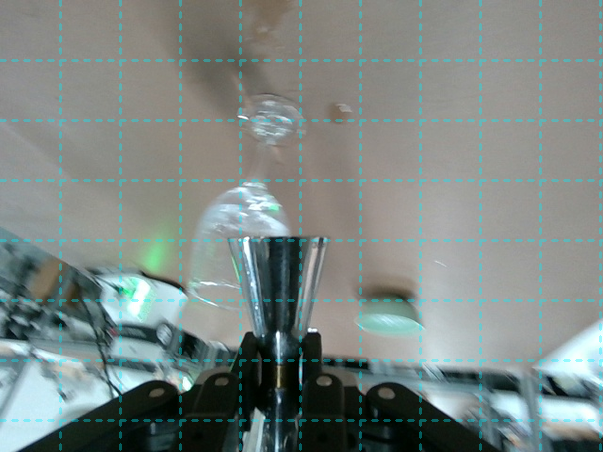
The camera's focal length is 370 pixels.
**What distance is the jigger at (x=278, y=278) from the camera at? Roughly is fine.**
~13 centimeters

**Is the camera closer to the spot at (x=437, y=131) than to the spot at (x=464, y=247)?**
Yes

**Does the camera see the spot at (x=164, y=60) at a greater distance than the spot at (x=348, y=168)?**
No

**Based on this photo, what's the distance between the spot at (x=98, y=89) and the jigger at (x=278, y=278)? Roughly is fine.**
~36 centimeters

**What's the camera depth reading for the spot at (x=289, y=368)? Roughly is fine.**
~14 centimeters

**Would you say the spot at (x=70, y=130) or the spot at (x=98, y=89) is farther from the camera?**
The spot at (x=70, y=130)

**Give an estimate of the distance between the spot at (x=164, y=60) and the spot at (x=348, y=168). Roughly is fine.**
~22 centimeters

